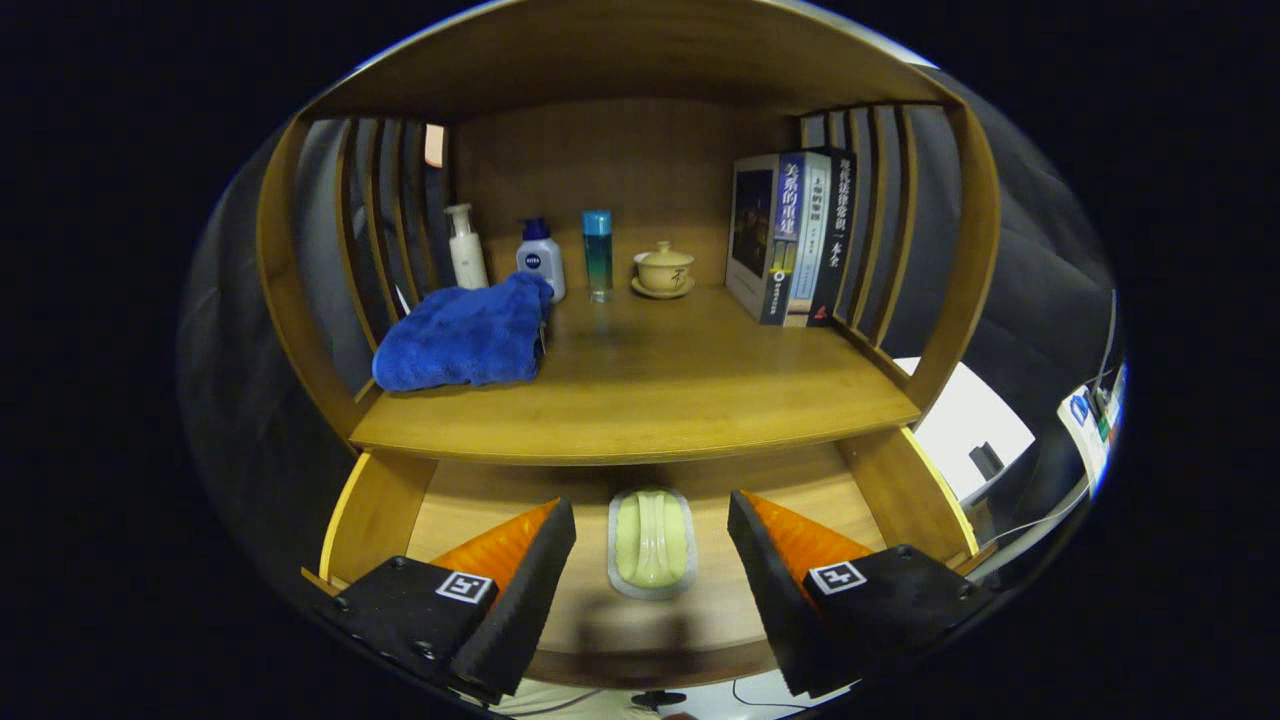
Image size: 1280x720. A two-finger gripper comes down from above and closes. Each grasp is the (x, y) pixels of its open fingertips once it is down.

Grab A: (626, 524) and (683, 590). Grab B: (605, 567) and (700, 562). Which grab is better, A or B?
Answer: B

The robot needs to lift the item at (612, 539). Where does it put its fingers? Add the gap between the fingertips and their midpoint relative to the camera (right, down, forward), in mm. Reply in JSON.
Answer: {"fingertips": [[602, 561], [704, 550]], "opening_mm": 89, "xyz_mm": [3, 180, 239]}

